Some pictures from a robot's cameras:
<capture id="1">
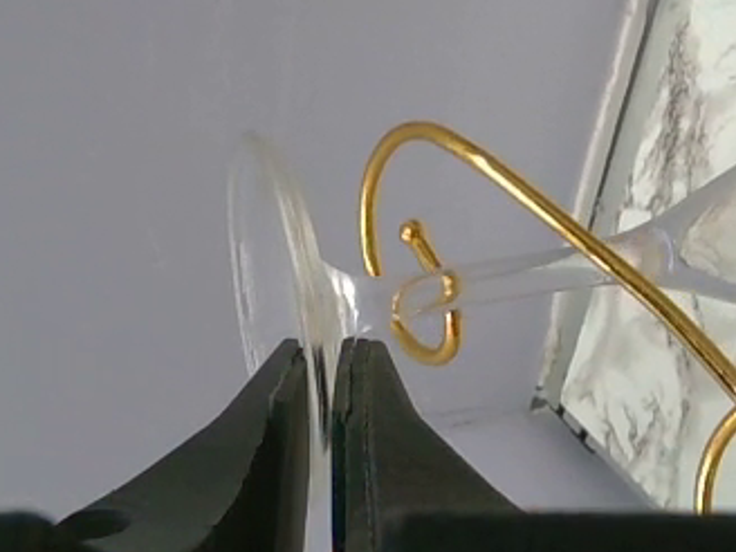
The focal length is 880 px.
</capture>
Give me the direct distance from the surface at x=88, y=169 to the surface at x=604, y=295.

37.4 cm.

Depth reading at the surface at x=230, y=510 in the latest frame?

7.8 cm.

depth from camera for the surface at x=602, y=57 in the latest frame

59.1 cm.

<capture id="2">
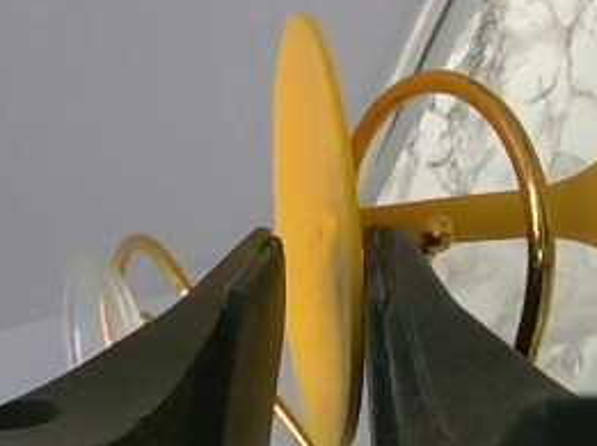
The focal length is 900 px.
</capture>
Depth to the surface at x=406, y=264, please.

12.2 cm.

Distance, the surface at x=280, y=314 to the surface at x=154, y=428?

7.9 cm.

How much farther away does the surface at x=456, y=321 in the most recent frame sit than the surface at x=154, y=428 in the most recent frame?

2.7 cm.

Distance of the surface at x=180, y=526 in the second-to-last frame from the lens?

7.4 cm.

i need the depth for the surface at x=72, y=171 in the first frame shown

46.4 cm.

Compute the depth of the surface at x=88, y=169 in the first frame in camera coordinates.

46.7 cm.

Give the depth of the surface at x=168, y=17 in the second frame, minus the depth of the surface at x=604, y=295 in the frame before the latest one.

-8.9 cm.

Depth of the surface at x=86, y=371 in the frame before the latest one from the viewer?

53.3 cm.

